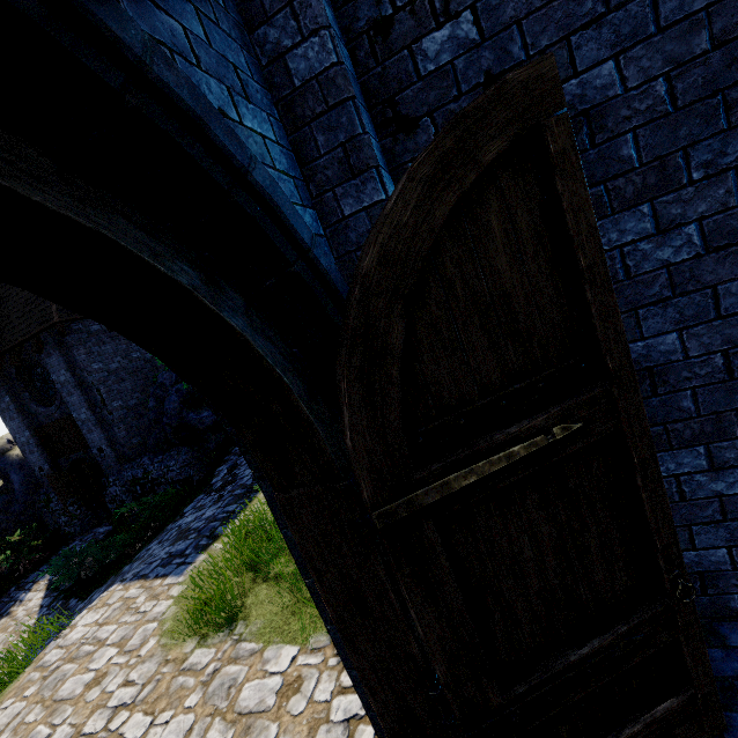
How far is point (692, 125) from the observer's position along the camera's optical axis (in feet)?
6.19

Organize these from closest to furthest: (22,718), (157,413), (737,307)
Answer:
(737,307) → (22,718) → (157,413)

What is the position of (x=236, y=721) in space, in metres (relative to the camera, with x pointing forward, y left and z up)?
(3.20, 1.15, -3.04)

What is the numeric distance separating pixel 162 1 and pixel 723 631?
4.64m

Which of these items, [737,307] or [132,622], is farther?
[132,622]

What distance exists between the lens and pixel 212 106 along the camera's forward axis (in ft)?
3.44

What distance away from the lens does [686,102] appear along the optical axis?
1.87 m

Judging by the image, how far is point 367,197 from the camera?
7.07 feet

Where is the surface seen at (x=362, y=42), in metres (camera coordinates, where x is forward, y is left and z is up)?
(2.19, 0.04, 1.94)

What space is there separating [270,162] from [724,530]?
3.52 metres

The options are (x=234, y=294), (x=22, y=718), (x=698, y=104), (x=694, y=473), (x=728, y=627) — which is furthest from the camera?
(x=22, y=718)

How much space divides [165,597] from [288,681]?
3.07 meters

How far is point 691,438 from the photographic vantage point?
229 centimetres

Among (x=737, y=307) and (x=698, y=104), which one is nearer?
(x=698, y=104)

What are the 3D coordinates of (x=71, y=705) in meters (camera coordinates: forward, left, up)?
(4.09, 3.29, -3.71)

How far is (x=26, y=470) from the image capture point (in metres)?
15.7

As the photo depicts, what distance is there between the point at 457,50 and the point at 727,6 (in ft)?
4.05

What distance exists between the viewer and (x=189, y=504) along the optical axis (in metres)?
9.77

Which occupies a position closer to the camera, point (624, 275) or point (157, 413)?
point (624, 275)

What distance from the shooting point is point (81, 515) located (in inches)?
583

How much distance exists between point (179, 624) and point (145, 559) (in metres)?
3.73

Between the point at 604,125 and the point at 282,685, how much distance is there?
4.85 metres

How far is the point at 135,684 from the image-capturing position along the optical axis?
13.3 feet
